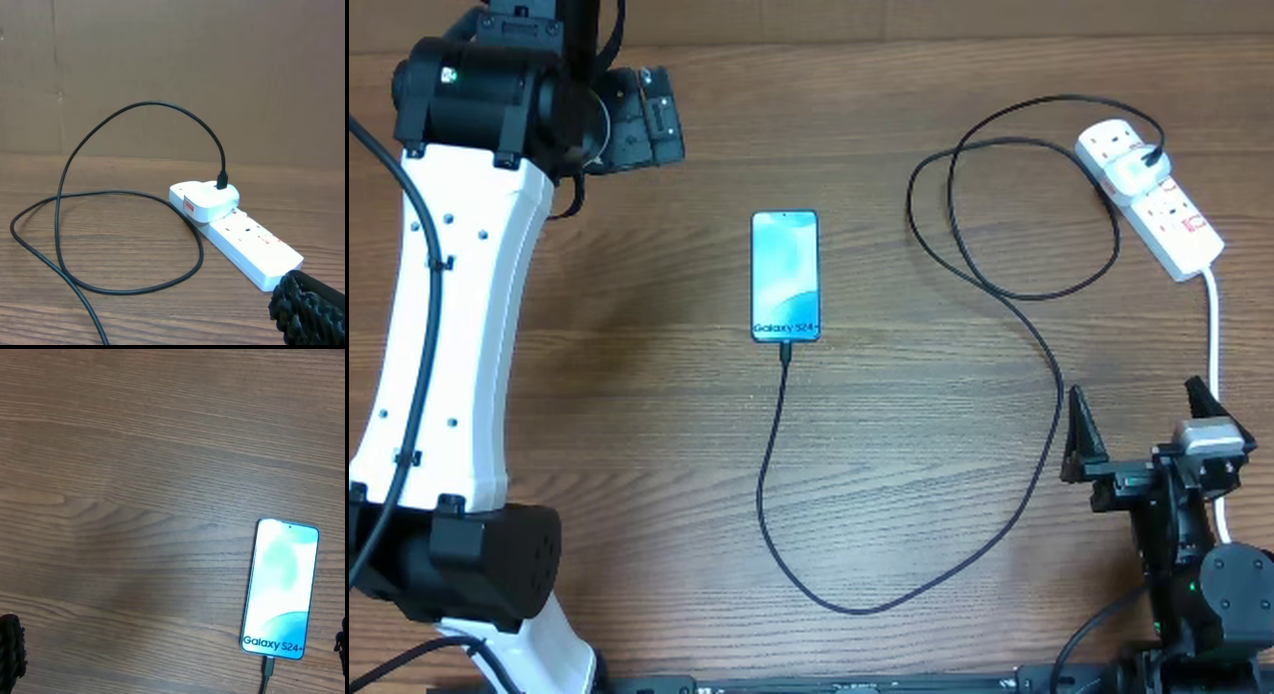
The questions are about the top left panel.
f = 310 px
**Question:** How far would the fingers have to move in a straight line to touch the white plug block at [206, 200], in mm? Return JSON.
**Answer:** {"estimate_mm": 308}

